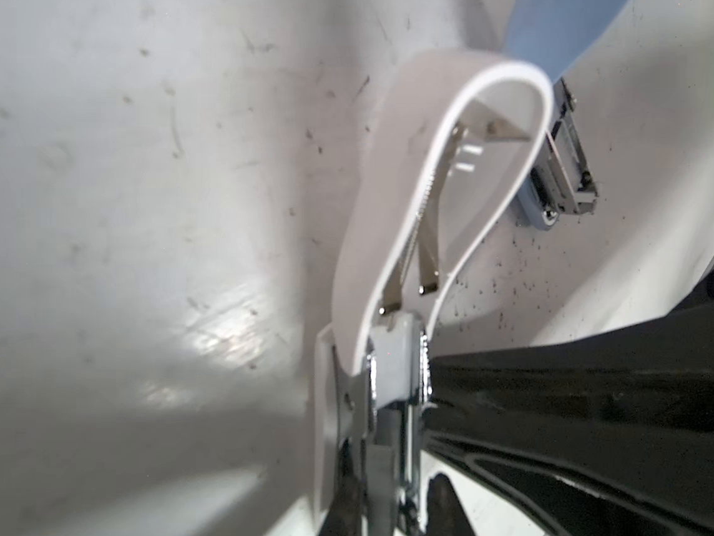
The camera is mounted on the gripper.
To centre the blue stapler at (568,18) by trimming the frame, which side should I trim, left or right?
left
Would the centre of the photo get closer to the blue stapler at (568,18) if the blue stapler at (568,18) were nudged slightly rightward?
no
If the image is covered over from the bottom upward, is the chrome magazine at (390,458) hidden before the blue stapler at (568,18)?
yes
